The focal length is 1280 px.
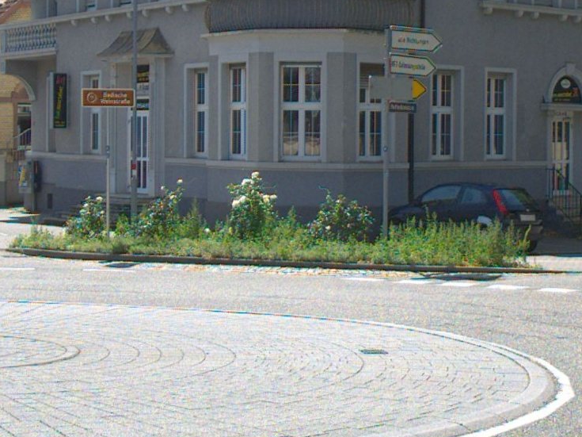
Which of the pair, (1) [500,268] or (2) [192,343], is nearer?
(2) [192,343]

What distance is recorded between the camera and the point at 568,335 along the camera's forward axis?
12.5 m

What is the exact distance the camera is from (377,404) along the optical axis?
8019 mm

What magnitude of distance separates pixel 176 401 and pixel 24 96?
42.6m

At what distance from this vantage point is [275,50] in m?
29.4

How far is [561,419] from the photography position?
7.74 meters

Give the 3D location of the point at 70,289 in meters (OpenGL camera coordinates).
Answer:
(-2.95, -0.90, -17.18)

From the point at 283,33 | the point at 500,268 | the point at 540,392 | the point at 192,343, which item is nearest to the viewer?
the point at 540,392

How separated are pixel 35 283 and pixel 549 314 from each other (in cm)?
726

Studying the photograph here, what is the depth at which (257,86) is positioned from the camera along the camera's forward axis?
29.6 m

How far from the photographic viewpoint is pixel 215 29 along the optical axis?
30872mm

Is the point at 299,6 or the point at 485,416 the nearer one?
the point at 485,416

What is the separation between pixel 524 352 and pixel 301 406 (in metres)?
4.00

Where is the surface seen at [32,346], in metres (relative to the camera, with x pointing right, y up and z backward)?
(-2.15, -1.01, -10.69)

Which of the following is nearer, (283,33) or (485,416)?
(485,416)

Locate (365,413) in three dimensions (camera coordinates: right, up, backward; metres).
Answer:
(0.44, -1.10, -7.64)

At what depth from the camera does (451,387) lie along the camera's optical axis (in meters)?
8.82

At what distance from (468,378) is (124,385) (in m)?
2.48

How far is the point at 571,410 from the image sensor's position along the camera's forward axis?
8187 millimetres

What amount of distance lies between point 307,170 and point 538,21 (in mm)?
8945

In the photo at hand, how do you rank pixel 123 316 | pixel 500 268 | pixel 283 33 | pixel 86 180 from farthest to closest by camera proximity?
1. pixel 86 180
2. pixel 283 33
3. pixel 500 268
4. pixel 123 316

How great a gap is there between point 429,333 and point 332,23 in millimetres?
17608

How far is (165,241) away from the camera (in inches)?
892
